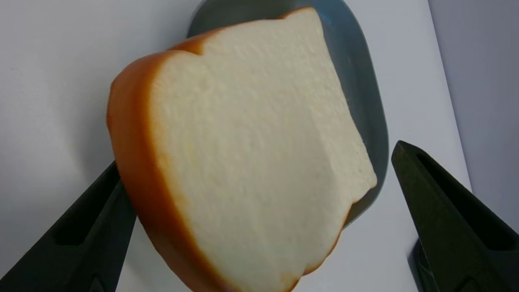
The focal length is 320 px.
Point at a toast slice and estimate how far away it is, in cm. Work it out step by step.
Position in the image: (241, 158)
Edge pixels: (197, 36), (290, 291)
Apparent span = √((290 - 197)² + (291 - 36)²) = 271 px
True span ≈ 9.8 cm
Distance = focal length × true span / apparent span = 320 × 9.8 / 271 = 11.6 cm
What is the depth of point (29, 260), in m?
0.072
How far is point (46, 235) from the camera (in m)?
0.078
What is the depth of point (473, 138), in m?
0.340
